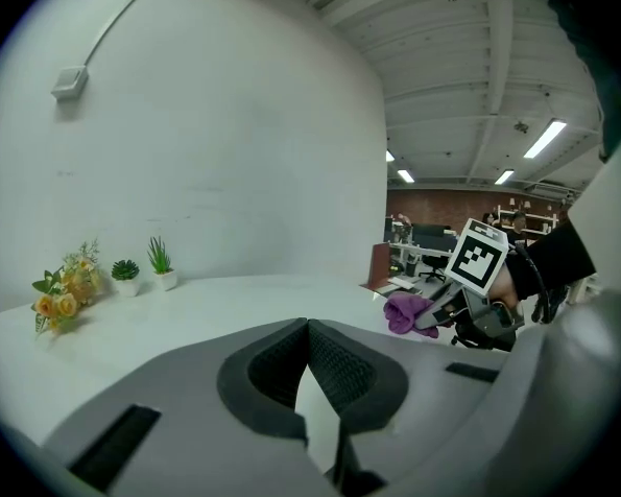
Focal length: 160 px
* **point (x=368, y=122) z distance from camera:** 100.2 centimetres.
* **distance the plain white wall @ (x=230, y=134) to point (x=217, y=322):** 53.5 centimetres.
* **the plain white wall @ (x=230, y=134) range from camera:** 40.1 centimetres.
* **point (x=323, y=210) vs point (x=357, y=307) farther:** Point (x=323, y=210).
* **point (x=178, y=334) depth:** 19.6 centimetres.
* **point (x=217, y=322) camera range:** 24.8 centimetres.
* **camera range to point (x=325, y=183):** 74.7 centimetres.
